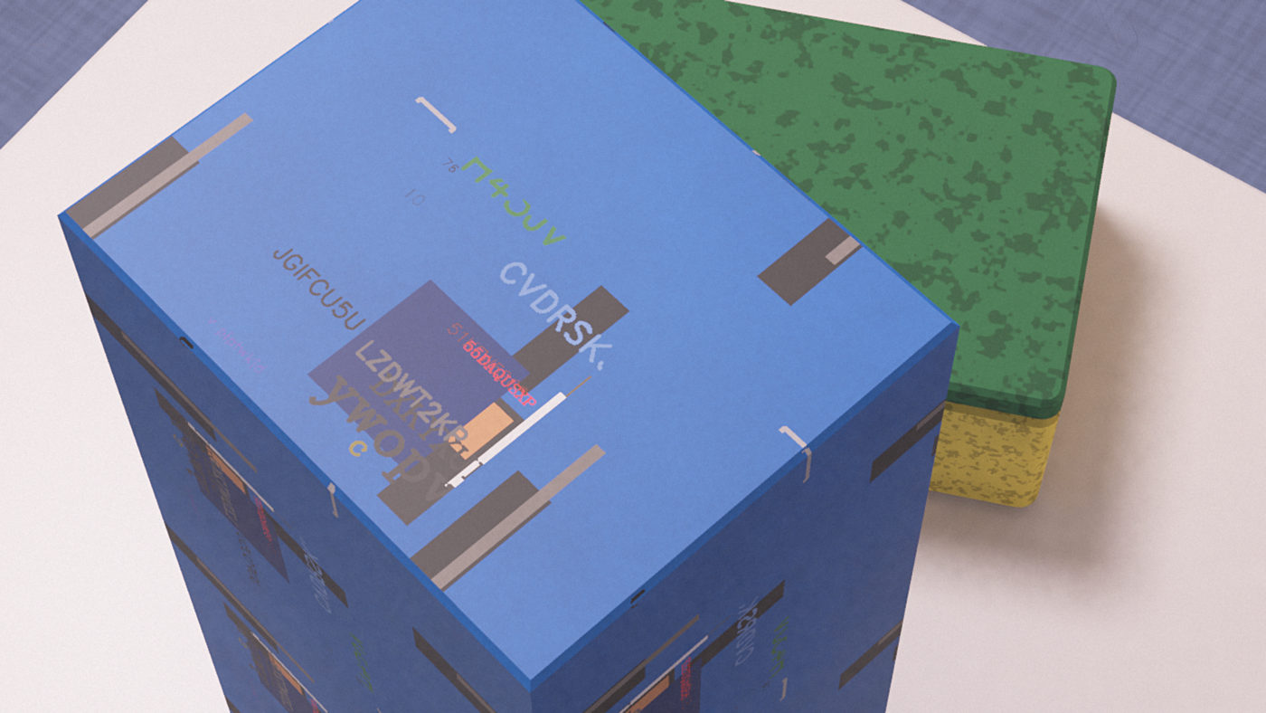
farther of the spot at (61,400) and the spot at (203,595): spot at (61,400)
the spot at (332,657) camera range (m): 0.349
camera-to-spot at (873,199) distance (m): 0.467
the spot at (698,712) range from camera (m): 0.331
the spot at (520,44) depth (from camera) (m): 0.324
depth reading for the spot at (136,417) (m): 0.350
